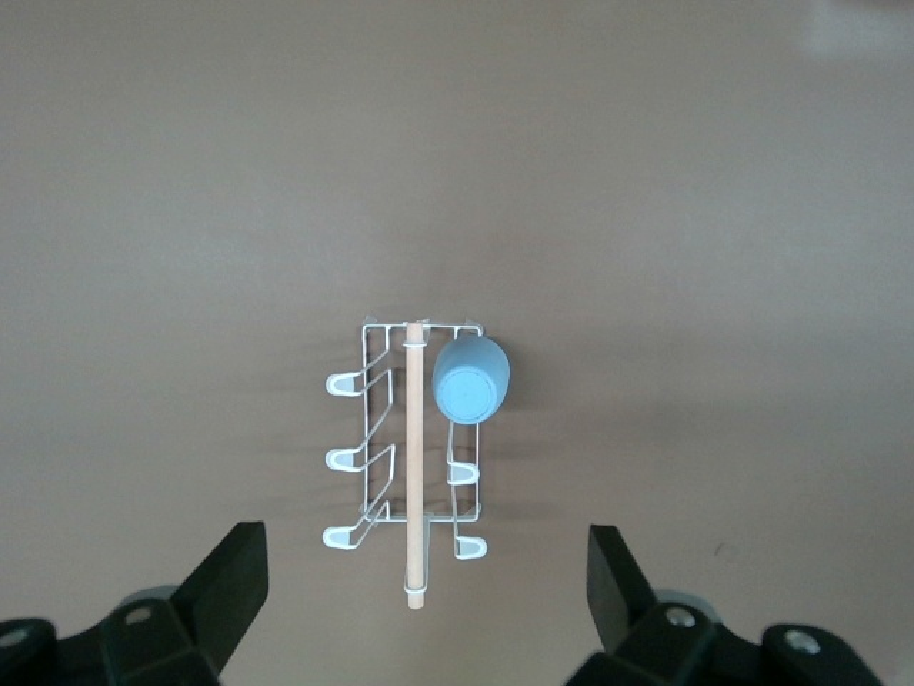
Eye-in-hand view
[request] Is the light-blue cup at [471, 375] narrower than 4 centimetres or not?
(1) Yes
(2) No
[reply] 2
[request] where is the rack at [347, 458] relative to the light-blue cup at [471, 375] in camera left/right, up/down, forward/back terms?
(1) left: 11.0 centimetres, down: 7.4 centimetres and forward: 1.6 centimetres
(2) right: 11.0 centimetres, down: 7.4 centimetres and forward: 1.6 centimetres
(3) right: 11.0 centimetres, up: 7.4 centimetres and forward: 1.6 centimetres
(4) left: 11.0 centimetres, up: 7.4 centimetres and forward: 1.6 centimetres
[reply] 1
